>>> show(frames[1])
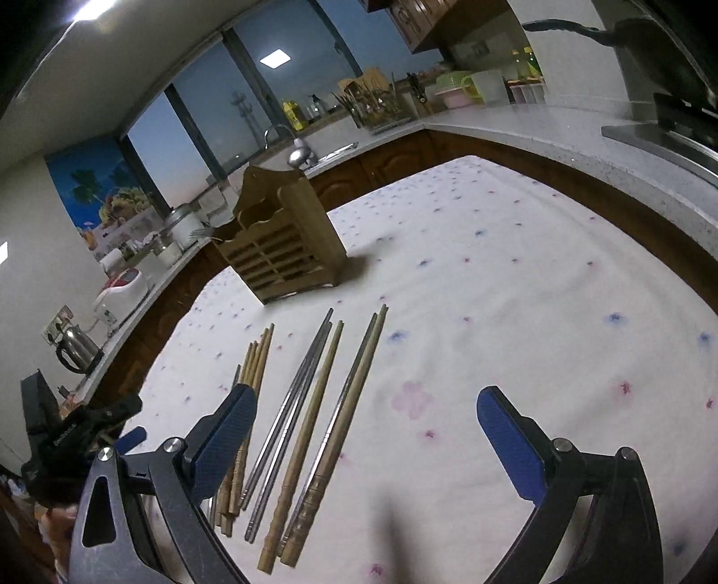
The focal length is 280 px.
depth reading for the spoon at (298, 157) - 1516 millimeters.
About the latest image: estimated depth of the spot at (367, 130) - 1489 millimeters.
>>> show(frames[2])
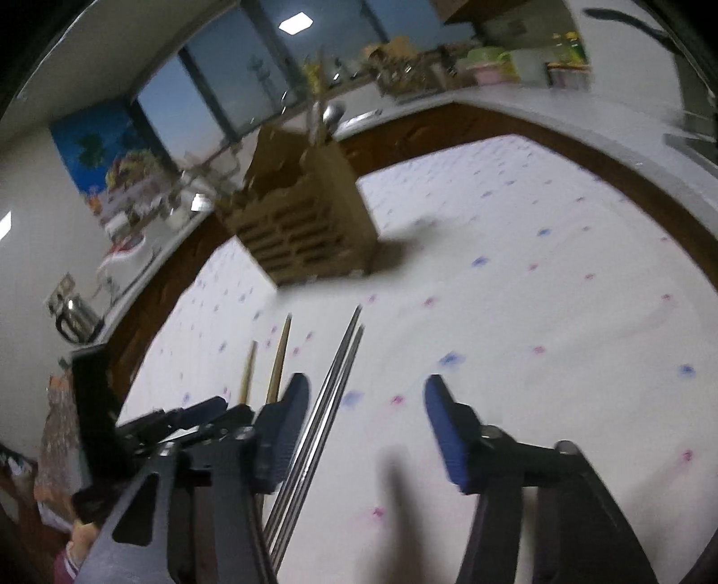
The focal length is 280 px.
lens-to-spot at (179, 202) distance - 1377 millimeters.
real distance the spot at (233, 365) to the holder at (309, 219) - 175 millimeters.
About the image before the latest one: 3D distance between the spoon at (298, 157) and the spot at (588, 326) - 1768 millimeters.
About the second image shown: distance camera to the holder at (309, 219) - 251 millimeters.
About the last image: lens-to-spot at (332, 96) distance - 1316 millimeters.
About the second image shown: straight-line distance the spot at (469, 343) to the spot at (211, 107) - 2368 millimeters.
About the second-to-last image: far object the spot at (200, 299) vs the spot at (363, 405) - The spot at (200, 299).
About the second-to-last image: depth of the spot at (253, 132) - 1627 millimeters.
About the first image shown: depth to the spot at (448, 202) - 377 millimeters.
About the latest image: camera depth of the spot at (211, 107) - 1450 millimeters.
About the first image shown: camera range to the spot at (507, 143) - 414 millimeters.
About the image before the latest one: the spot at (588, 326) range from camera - 143 millimeters.
